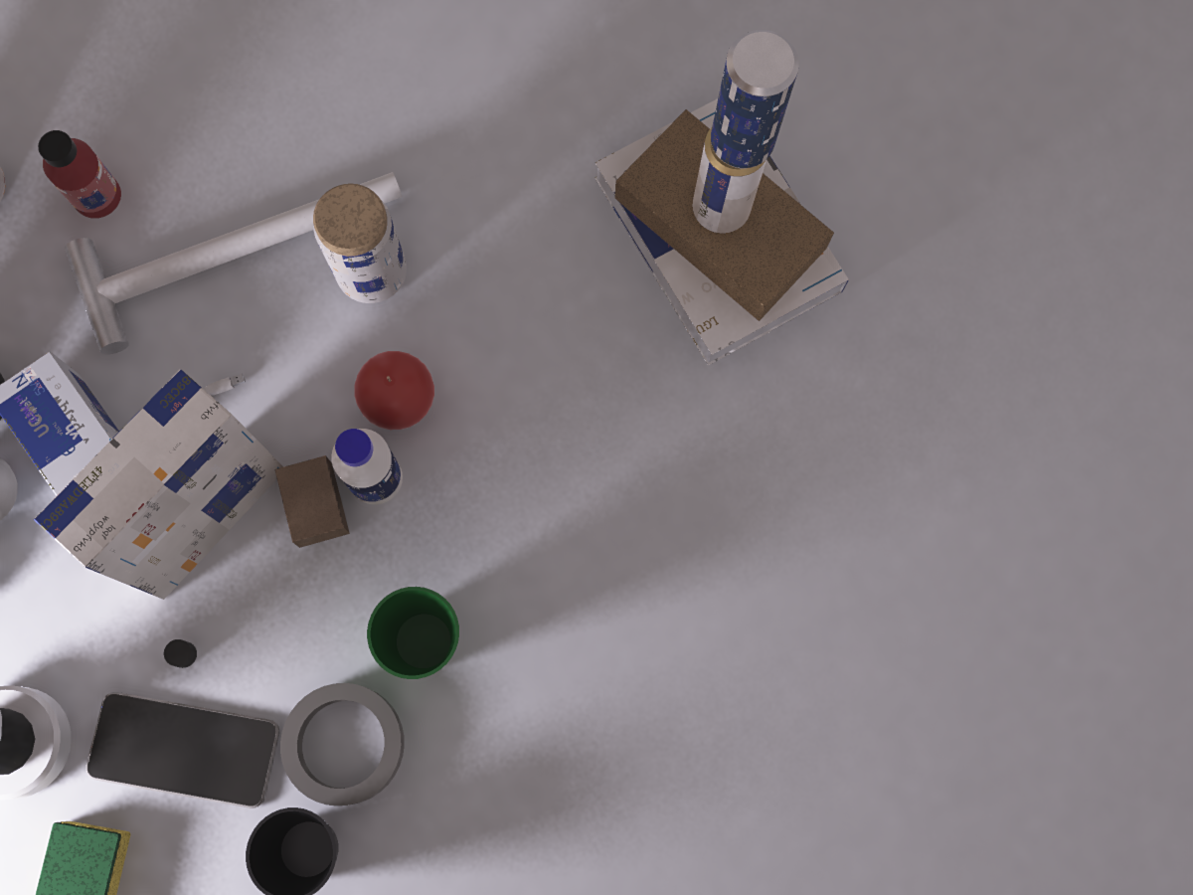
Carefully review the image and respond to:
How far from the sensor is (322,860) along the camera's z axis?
1.216 metres

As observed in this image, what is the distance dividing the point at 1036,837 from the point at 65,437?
0.922 meters

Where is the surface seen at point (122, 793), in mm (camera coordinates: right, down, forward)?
(-417, 304, 1231)

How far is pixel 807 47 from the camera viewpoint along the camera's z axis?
1.400 metres

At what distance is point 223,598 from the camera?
1.270m

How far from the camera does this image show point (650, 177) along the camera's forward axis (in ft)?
4.210

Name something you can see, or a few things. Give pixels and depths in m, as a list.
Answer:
- cup (291,852): 1.217 m
- bottle (367,465): 1.184 m

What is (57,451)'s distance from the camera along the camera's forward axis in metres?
1.221

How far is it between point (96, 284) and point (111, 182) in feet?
0.333

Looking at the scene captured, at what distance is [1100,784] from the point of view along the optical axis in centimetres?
124.3

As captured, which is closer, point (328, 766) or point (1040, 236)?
point (328, 766)

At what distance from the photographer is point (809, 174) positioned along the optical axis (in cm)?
137.0

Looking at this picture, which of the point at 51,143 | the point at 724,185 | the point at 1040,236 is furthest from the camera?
the point at 1040,236

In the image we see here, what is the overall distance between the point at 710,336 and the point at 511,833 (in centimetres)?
48.1

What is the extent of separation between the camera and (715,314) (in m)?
1.299

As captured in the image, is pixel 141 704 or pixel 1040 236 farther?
pixel 1040 236

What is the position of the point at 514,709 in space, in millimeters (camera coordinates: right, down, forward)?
(-73, 234, 1251)

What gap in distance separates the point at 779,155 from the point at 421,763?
0.672 metres
